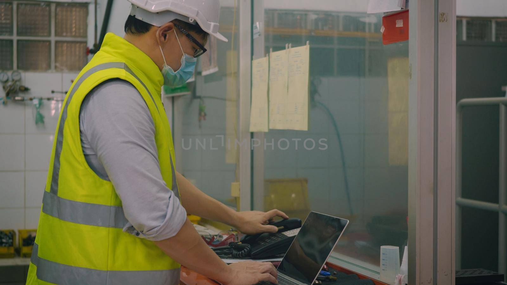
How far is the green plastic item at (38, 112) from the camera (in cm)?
430.9
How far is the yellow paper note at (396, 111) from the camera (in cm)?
130.7
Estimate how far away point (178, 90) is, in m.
2.998
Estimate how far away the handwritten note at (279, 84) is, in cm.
186.2
